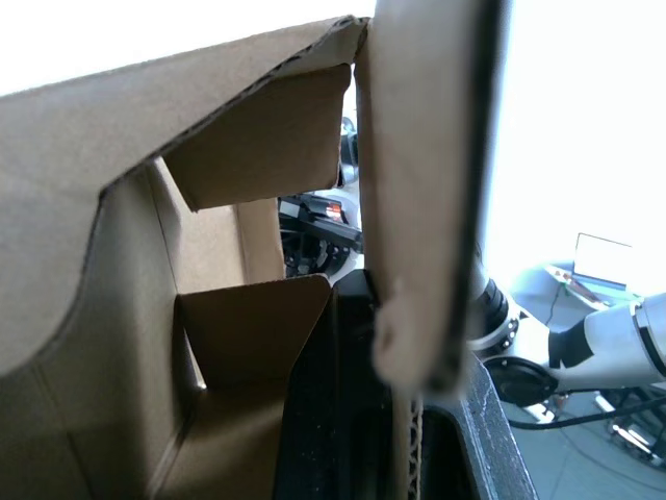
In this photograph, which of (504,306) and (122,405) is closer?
(122,405)

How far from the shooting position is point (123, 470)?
0.081 m

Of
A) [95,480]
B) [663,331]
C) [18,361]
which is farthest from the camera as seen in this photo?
[663,331]

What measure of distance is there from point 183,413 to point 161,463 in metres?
0.020

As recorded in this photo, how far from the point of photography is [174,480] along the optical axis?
0.093 meters

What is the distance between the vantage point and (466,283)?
0.052 meters

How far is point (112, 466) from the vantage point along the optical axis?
0.079m

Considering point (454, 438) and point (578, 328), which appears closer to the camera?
point (454, 438)

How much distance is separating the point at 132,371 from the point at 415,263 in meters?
0.065

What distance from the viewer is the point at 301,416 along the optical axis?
2.39 inches

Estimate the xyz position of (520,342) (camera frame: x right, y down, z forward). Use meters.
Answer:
(0.161, 0.080, 0.350)

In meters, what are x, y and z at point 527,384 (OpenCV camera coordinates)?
(0.166, 0.116, 0.348)

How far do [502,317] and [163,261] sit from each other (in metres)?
0.303

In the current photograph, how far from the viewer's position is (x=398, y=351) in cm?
6.4

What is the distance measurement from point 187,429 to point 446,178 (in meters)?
0.099

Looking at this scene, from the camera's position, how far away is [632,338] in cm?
31.3

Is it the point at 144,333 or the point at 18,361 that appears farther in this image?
the point at 144,333

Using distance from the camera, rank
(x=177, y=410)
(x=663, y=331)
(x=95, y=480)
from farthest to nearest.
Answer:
(x=663, y=331) → (x=177, y=410) → (x=95, y=480)

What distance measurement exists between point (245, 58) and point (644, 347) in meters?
0.368

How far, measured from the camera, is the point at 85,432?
0.246ft

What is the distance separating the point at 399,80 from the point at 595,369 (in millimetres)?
353

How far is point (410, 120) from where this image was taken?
6.3 centimetres

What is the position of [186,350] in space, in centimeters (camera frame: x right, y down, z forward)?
(-4.4, 3.1, 12.4)
